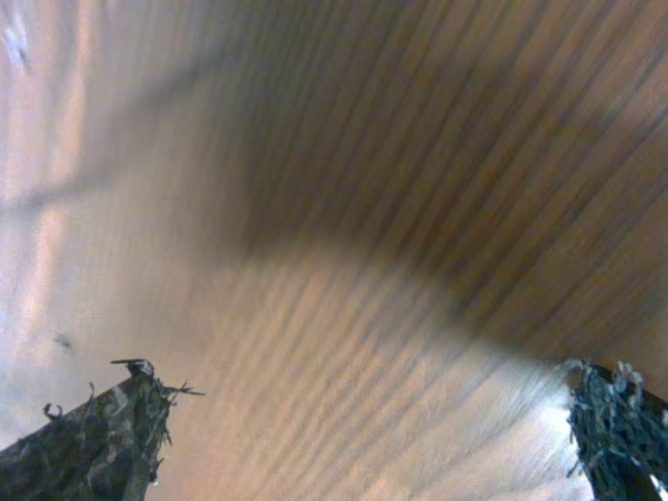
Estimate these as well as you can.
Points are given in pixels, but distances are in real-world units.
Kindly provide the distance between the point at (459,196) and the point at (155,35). 101 millimeters
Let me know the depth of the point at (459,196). 101 millimeters
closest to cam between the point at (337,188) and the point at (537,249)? the point at (537,249)
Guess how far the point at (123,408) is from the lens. 93 millimeters
